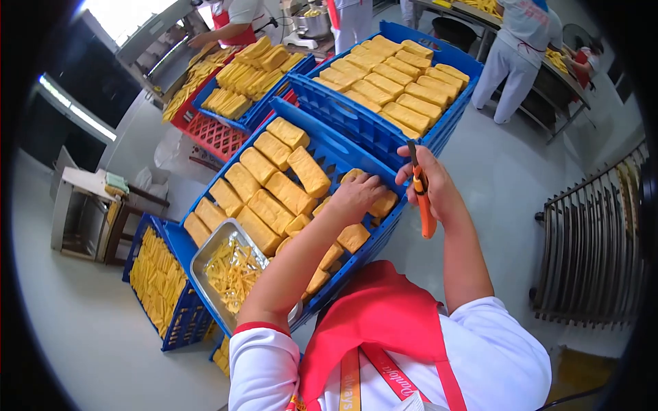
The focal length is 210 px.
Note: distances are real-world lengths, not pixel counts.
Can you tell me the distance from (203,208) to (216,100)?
697 millimetres

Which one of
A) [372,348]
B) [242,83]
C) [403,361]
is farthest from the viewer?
[242,83]

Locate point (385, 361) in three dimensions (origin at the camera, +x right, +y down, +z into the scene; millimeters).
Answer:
(65, 191, 212)

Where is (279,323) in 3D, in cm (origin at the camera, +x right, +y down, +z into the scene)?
(-8.0, 16.5, 27.0)

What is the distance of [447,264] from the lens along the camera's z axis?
324 millimetres

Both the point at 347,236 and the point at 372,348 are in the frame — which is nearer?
the point at 372,348

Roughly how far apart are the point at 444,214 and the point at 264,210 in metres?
0.423

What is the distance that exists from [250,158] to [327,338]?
519 millimetres

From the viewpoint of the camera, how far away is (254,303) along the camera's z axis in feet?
0.898

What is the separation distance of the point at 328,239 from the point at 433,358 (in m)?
0.254

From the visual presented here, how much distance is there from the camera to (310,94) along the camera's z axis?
60.7 centimetres

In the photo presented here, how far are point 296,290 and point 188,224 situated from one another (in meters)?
0.461

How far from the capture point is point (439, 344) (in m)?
0.203

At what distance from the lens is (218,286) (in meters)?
0.470

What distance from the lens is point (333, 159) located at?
0.580 m

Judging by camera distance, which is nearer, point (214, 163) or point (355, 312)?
point (355, 312)

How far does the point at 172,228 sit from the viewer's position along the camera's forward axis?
1.719ft

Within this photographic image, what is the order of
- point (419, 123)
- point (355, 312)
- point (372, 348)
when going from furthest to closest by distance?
point (419, 123), point (355, 312), point (372, 348)

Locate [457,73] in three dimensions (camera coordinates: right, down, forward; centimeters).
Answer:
(44.8, -50.0, 54.4)

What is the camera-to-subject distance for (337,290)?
65.2 cm

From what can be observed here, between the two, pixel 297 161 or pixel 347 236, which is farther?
pixel 297 161

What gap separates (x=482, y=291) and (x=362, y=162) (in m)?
0.409

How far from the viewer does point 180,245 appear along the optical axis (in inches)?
19.26
